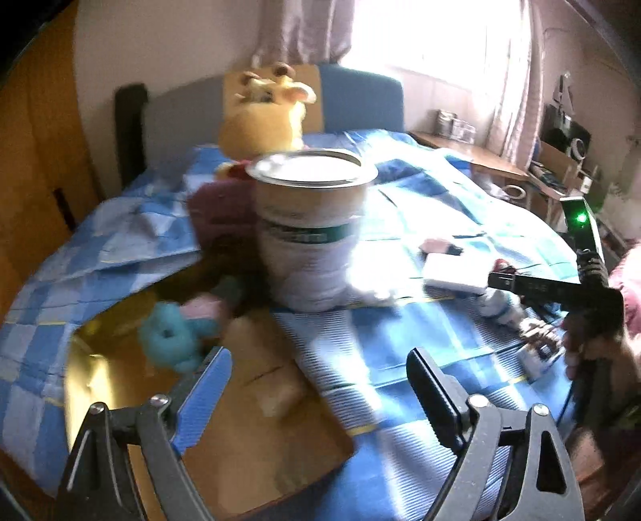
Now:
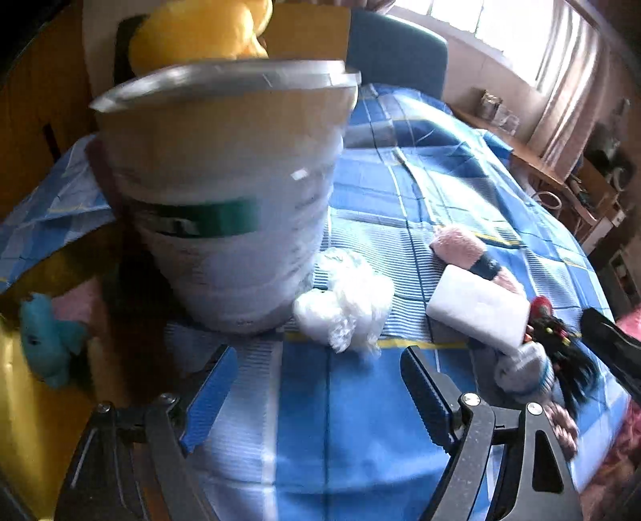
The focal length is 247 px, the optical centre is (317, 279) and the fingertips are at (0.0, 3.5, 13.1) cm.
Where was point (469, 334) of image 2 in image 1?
[452, 287]
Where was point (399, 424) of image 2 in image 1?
[427, 343]
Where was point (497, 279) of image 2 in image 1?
[463, 255]
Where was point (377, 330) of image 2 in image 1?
[398, 295]
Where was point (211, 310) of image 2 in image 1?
[316, 288]
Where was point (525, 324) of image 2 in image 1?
[486, 274]
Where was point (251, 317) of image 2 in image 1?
[334, 292]
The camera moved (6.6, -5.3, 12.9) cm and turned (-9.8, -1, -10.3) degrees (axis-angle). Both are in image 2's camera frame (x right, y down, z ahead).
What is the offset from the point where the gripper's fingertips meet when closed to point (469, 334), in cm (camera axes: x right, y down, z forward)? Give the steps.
Same point in image 1: (452, 287)
Lens distortion: significant, but it mostly cancels in the depth
Corrected for the turn = (452, 287) rotated by (9.8, 1, 10.3) degrees = (458, 269)
Disparity in y = 269 - 334 = -65 px
Pixels from centre = 269 - 279 = -10 px
Depth = (focal length * move down - pixels from centre * move ahead) / disparity = (247 * (-5.3) - (-10) * 12.9) / (-65) = (-1309.1 - (-129)) / (-65) = -1180.1 / (-65) = 18.2 cm
Right of the camera ~ 13.2 cm
Down from the camera ~ 4.8 cm
From the fingertips = (right, down, depth) - fingertips = (13.2, 4.8, 18.2) - (0.0, 3.5, 13.1) = (13.2, 1.3, 5.1) cm
Is that point where the fingertips would close? no
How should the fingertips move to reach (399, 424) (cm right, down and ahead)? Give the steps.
Same point in image 1: (427, 343)
Lens distortion: too large to triangulate
Estimated depth ~ 14.6 cm
Right of the camera ~ 5.7 cm
Down from the camera ~ 10.2 cm
From the fingertips = (right, down, depth) - fingertips = (5.7, 10.2, 14.6) - (0.0, 3.5, 13.1) = (5.7, 6.7, 1.5) cm
Is that point where the fingertips would close? no
